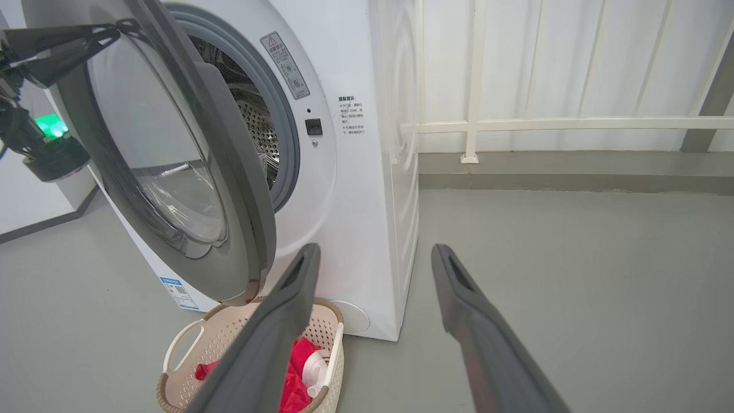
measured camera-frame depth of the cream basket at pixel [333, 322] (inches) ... 20
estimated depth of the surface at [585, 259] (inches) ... 28
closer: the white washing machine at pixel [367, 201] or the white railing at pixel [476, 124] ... white washing machine
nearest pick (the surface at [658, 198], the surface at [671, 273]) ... surface at [671, 273]
